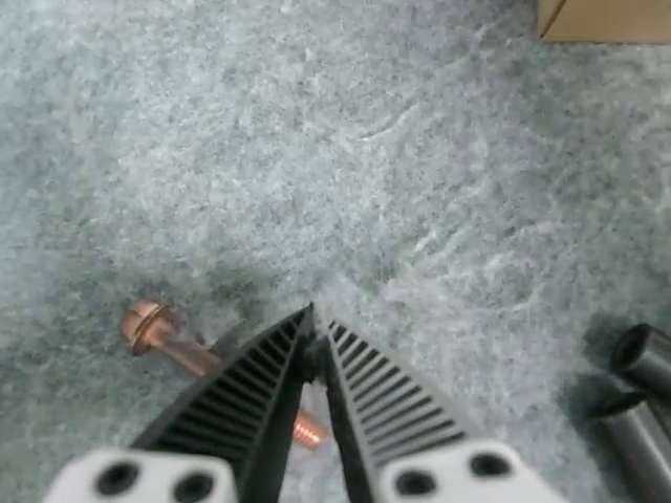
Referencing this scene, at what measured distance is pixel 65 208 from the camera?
173mm

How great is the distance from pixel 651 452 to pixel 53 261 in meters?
0.199

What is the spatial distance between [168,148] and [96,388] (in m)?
0.087

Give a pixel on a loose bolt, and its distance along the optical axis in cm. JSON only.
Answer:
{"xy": [158, 330], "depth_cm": 15.1}

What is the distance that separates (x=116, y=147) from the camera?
17.6 cm

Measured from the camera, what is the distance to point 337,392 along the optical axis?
104 mm

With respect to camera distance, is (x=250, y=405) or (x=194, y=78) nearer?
(x=250, y=405)

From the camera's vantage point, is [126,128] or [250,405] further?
[126,128]

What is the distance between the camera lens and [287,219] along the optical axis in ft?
0.542

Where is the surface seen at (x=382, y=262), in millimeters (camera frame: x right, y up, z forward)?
(16, -4, 159)

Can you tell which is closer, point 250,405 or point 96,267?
point 250,405

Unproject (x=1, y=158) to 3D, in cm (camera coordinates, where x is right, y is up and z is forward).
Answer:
(-12.7, 3.5, 18.0)

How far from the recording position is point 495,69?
0.169m

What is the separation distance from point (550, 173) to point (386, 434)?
116mm

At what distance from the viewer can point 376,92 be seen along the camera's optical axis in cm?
17.2

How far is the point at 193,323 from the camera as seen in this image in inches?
6.34

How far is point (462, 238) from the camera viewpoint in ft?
0.520

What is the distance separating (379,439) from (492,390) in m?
0.079
